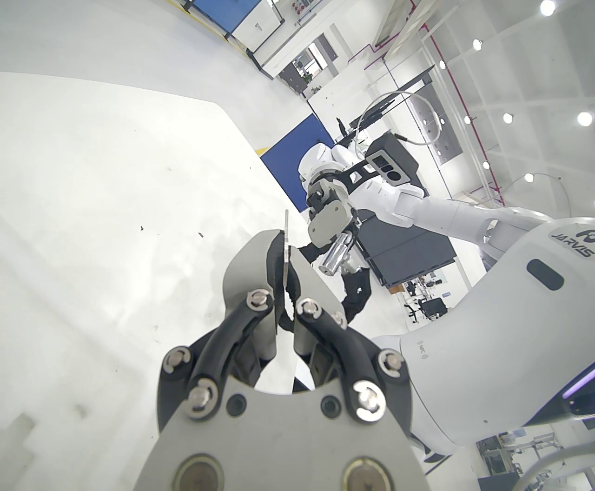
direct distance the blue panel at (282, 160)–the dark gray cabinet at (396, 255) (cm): 374.1
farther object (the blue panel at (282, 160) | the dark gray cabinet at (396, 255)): dark gray cabinet
